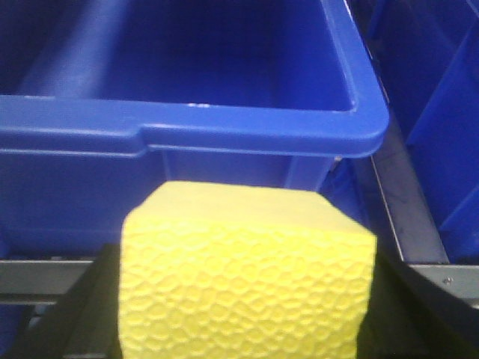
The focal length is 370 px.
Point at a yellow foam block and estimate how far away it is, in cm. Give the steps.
Pixel: (236, 271)
Edges: (120, 270), (371, 270)
Apparent span = 371 - 120 = 251 px
Physical span: about 5.4 cm
Depth = focal length * physical span / apparent span = 370 * 5.4 / 251 = 8.0 cm
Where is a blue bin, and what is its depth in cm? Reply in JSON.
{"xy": [177, 75], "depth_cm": 48.2}
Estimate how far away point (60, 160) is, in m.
0.193
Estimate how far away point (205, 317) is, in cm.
7.8
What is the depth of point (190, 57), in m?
0.505
